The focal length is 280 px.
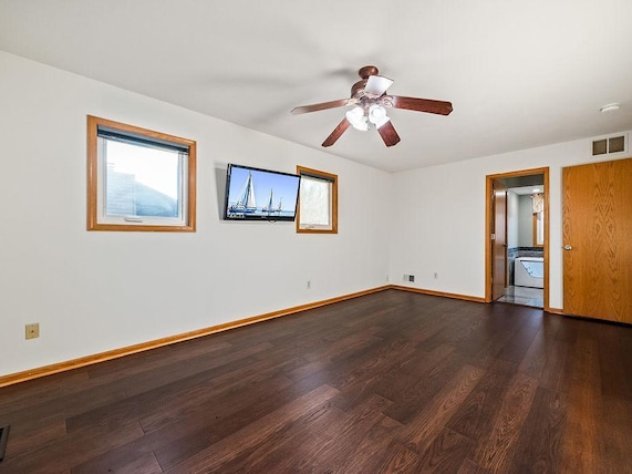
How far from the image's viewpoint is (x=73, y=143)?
246 centimetres

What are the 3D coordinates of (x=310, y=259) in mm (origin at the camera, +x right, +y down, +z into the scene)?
(-70, 346, 4318)

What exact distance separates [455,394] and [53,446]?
2356mm

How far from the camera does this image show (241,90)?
104 inches

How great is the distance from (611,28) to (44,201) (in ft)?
13.8

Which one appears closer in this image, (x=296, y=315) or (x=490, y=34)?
(x=490, y=34)

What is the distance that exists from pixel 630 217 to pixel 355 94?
385cm

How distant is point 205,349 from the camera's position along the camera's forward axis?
2.80 metres

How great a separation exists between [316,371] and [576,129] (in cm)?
413

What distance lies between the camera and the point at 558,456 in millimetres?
1348

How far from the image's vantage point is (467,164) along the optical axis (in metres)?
4.78

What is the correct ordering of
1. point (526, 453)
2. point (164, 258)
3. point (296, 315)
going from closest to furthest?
point (526, 453) < point (164, 258) < point (296, 315)

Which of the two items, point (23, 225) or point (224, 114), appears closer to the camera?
point (23, 225)

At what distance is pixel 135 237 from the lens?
2.77 m

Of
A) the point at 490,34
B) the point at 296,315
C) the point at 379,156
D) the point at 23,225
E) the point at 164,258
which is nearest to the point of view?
the point at 490,34

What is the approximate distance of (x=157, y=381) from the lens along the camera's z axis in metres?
2.20

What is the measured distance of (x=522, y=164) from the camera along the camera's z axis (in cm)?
417

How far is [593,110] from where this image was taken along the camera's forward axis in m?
2.81

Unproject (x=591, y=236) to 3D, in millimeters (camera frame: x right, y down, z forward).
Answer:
(3659, -6, 3573)

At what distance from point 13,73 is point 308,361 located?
318 centimetres

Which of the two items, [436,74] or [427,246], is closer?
[436,74]

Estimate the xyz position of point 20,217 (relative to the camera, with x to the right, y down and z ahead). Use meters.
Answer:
(-2.22, -0.15, 2.26)

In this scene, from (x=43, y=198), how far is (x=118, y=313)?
1108 mm
